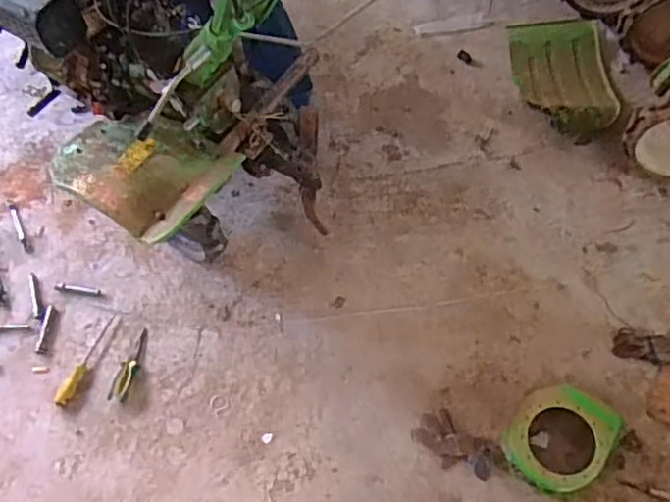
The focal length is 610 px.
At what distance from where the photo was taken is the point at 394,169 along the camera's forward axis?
182.1 cm

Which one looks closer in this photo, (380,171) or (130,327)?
(130,327)

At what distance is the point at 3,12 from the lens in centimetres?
115.7

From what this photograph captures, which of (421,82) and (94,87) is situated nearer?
(94,87)

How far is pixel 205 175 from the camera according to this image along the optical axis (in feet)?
4.307

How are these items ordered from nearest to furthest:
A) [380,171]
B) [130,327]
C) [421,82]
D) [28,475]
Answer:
[28,475], [130,327], [380,171], [421,82]

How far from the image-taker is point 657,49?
1.872m

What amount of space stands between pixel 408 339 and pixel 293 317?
0.978 ft

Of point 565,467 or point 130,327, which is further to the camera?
point 130,327

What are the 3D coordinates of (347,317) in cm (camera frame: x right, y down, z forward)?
(3.3, 17.1, 157.3)

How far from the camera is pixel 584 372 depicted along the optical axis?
1.525m

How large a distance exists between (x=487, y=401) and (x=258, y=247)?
0.708 m

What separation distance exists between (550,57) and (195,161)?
4.366 ft

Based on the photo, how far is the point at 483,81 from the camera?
79.42 inches

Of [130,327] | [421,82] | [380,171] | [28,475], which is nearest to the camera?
[28,475]

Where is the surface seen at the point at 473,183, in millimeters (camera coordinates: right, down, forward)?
(400, -194, 1766)

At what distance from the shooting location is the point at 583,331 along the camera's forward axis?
5.226 ft

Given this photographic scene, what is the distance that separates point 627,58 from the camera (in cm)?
200.4

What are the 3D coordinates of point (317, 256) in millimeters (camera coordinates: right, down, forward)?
(-48, 15, 1651)

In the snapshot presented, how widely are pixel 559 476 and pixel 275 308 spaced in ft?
2.516

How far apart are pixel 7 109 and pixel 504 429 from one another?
5.692 ft

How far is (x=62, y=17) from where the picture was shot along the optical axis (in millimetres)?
1167

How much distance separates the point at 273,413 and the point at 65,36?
92.3cm
